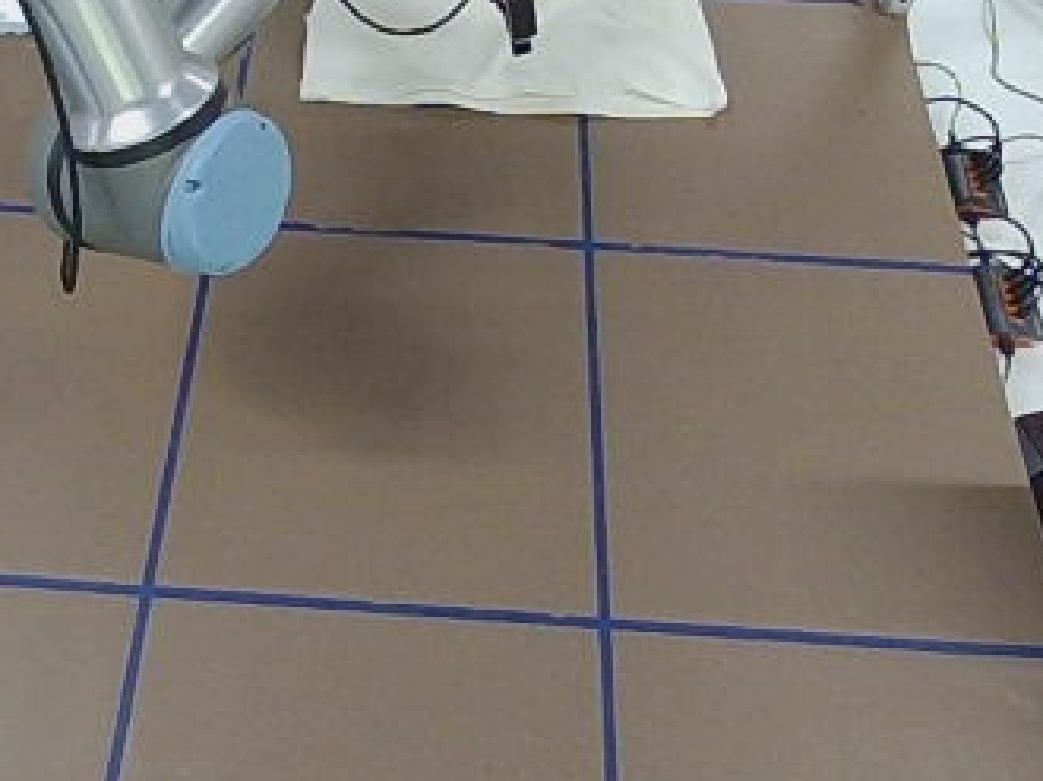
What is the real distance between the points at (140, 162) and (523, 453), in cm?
50.5
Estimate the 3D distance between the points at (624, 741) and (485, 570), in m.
0.177
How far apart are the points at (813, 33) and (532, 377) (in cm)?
60.8
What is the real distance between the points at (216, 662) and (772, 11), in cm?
101.2
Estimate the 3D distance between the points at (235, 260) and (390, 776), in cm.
44.2
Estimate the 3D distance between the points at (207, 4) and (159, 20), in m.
0.233
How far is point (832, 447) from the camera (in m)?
1.100
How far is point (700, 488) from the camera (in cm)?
107.8
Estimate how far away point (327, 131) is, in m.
1.322
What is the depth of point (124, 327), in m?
1.178
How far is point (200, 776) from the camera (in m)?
0.935
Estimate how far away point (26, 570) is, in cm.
103.0
